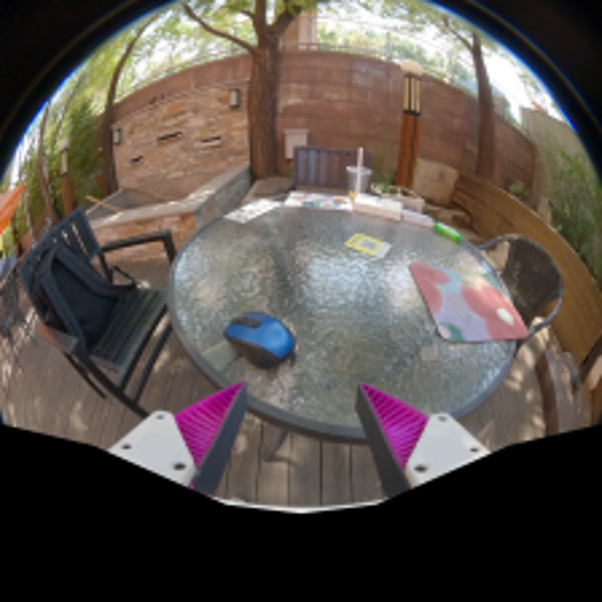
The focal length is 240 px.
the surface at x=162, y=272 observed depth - 169.2 cm
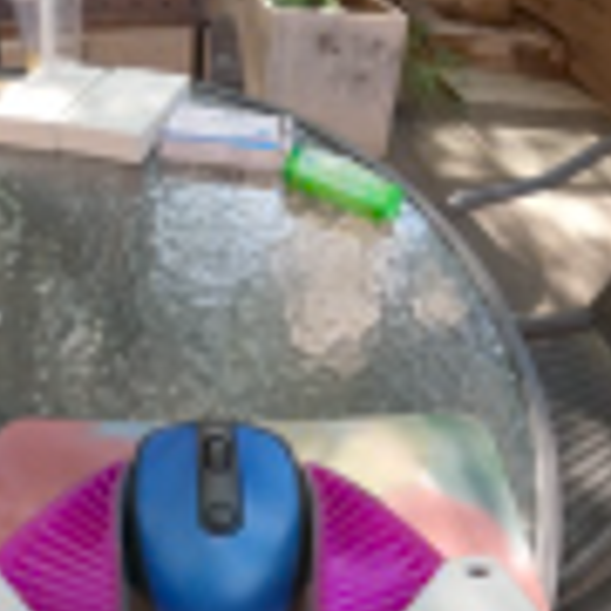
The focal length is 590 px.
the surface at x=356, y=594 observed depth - 9.6 cm
